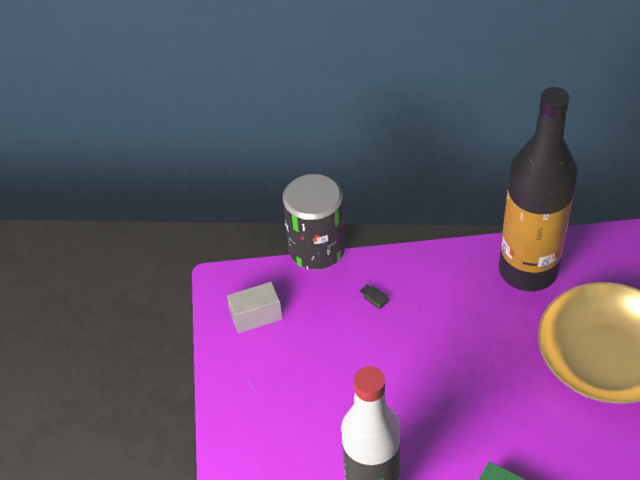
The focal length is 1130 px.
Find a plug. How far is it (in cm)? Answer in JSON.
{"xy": [374, 296], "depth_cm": 141.9}
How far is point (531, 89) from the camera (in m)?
1.718
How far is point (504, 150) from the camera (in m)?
1.825
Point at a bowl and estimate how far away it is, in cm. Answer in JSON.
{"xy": [595, 341], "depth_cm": 136.8}
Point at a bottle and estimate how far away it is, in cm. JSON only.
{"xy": [539, 200], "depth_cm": 128.9}
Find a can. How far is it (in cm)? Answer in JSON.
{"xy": [314, 221], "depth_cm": 138.0}
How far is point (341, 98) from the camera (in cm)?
175.5
